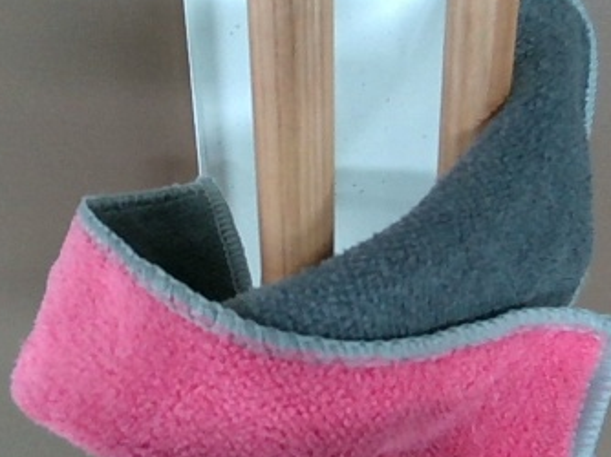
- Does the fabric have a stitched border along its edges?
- Yes, it does.
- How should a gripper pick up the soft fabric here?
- Pinch a raised fold or edge and lift slowly so it doesn't snag on the things beside it.
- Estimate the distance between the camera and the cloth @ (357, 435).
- 13cm
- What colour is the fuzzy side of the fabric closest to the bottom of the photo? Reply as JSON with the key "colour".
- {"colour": "pink"}
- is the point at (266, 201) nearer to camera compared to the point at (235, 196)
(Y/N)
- Y
